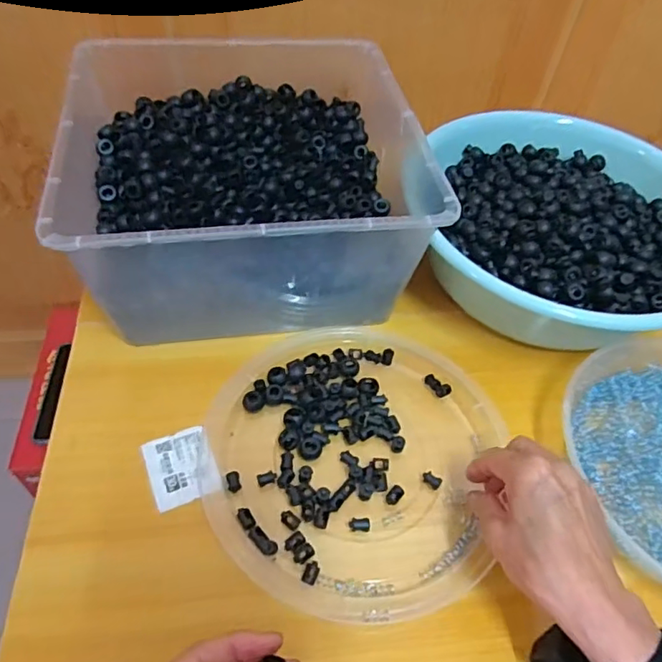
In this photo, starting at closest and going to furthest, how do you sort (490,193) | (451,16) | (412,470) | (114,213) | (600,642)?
(600,642)
(412,470)
(114,213)
(490,193)
(451,16)

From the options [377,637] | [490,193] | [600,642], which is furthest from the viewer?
[490,193]

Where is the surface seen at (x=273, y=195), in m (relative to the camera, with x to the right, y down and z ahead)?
(-0.057, -0.134, 0.558)

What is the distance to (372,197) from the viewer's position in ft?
1.838

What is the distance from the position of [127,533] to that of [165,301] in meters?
0.174

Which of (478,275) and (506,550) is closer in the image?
(506,550)

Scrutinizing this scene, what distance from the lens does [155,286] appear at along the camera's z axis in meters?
0.438

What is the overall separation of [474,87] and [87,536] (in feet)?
2.124

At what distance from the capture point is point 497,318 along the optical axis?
1.742 feet

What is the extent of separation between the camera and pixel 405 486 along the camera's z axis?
1.413 ft

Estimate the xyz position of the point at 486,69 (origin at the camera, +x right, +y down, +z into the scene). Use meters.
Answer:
(0.189, -0.319, 0.685)

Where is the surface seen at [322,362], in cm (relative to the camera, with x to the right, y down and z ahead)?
(-0.7, 2.7, 48.9)

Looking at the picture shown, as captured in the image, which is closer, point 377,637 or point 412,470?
point 377,637

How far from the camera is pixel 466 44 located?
666 mm

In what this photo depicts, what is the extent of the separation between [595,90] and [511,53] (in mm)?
120

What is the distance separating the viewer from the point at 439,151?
1.951ft

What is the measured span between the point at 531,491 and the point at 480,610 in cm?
10.3

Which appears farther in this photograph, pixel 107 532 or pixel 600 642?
pixel 107 532

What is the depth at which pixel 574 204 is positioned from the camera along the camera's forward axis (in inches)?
20.49

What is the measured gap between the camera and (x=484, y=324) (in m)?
0.535

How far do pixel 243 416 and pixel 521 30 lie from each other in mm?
541

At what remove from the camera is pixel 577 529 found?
322mm

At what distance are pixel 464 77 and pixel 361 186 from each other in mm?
252
